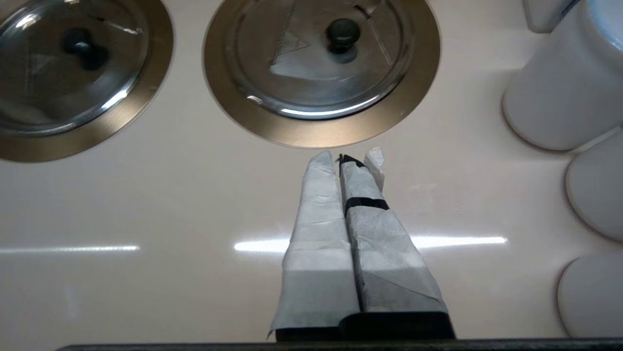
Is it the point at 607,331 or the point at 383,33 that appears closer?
the point at 607,331

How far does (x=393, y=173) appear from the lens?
344mm

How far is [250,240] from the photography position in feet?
1.09

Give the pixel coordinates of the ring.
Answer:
(321, 133)

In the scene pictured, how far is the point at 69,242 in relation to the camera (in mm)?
342

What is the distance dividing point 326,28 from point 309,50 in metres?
0.04

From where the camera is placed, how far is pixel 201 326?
0.31m

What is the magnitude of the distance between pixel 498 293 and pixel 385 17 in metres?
0.35

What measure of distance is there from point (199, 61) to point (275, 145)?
0.17 meters

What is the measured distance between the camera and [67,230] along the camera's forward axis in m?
0.35

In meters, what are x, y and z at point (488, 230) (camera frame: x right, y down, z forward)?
(0.179, 0.055, 0.319)

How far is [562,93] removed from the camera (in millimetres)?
273

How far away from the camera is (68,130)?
0.38 metres

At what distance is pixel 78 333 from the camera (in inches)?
12.24

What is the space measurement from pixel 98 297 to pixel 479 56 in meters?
0.51

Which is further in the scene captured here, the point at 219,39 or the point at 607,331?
the point at 219,39

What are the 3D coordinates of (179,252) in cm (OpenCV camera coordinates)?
(-14.2, 8.0, 33.2)
